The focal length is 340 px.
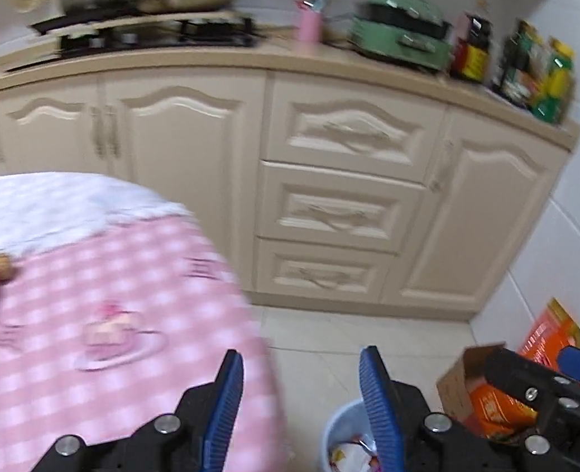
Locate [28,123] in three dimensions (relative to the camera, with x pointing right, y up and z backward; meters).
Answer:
(-0.729, 0.336, -0.719)

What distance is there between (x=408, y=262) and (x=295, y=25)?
90.2 cm

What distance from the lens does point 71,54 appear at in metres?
0.72

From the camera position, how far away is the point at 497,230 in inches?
35.20

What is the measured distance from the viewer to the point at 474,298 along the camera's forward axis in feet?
3.51

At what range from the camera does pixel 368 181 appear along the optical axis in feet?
2.72

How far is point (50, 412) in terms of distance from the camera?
0.460 feet

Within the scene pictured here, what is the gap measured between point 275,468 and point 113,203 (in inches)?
10.58

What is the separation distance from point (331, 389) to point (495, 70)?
1.12 m

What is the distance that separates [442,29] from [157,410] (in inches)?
36.73

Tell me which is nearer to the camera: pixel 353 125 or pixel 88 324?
pixel 88 324

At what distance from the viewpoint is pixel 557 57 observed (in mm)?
613

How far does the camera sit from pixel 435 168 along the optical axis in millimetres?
794

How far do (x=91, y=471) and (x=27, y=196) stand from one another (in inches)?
14.37

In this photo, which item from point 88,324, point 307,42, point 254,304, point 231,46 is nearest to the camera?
point 88,324

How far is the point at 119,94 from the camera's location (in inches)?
27.51

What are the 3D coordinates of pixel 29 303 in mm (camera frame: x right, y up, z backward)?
(-194, -44, -199)

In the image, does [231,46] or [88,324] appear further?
[231,46]

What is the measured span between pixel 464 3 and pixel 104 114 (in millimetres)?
1264

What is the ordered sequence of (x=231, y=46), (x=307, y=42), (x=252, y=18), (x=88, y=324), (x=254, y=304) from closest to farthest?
(x=88, y=324) < (x=231, y=46) < (x=252, y=18) < (x=307, y=42) < (x=254, y=304)

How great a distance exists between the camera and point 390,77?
2.187 ft

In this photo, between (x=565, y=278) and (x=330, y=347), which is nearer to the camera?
(x=565, y=278)

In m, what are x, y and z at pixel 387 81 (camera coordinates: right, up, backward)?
(0.206, 0.339, -0.672)
